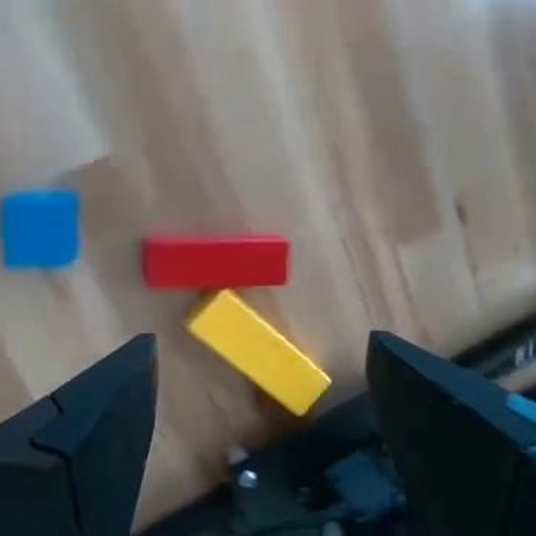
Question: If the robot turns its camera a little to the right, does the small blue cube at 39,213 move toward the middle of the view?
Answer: No.

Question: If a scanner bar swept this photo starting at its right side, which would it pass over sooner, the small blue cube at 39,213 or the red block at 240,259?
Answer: The red block.

